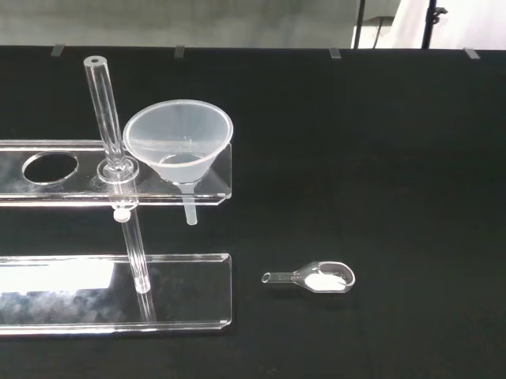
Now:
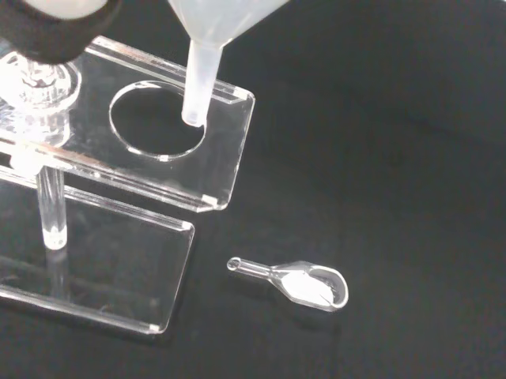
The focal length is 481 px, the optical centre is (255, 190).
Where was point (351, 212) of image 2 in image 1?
[343, 219]
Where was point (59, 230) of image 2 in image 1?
[144, 275]
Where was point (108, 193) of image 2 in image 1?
[167, 251]
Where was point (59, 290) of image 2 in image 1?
[153, 316]
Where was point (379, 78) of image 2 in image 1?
[339, 127]
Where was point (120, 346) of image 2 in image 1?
[203, 342]
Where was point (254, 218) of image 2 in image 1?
[273, 241]
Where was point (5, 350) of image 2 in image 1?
[129, 361]
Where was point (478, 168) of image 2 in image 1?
[435, 164]
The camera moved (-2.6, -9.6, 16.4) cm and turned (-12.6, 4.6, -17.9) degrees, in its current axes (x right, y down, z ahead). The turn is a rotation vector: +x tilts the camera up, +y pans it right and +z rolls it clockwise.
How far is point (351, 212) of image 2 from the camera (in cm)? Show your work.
Same point in image 1: (343, 219)
Lens distortion: small
With the camera's turn undone = (343, 219) rotated by (12.6, -4.6, 17.9) degrees = (308, 134)
Disparity in y = 134 - 212 = -78 px
Pixels from centre = 134 - 190 = -56 px
Depth = (focal length * move down - pixels from centre * move ahead) / disparity = (481 * (-9.6) - (-56) * 16.4) / (-78) = (-4617.6 - (-918.4)) / (-78) = -3699.2 / (-78) = 47.4 cm
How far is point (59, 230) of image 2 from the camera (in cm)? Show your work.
Same point in image 1: (144, 275)
Lens distortion: small
With the camera's turn undone = (144, 275) rotated by (12.6, -4.6, 17.9) degrees = (99, 126)
Disparity in y = 126 - 230 = -104 px
Pixels from centre = 126 - 190 = -64 px
Depth = (focal length * move down - pixels from centre * move ahead) / disparity = (481 * (-9.6) - (-64) * 16.4) / (-104) = (-4617.6 - (-1049.6)) / (-104) = -3568 / (-104) = 34.3 cm
